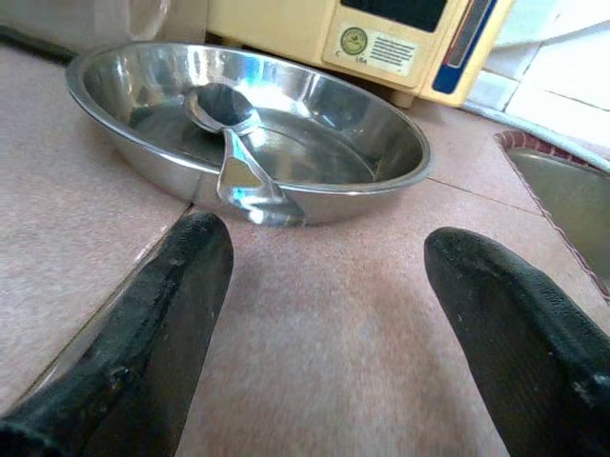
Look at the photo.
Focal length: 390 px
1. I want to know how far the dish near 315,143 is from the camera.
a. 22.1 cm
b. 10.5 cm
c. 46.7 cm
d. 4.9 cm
a.
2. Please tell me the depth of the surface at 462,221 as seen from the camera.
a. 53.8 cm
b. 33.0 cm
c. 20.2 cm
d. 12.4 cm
c.
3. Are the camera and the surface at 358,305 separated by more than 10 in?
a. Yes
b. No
b.
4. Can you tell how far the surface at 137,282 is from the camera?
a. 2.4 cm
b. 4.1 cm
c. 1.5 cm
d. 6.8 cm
d.
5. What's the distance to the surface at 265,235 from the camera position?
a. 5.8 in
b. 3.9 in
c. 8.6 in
a.
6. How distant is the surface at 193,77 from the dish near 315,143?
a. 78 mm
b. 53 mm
a.
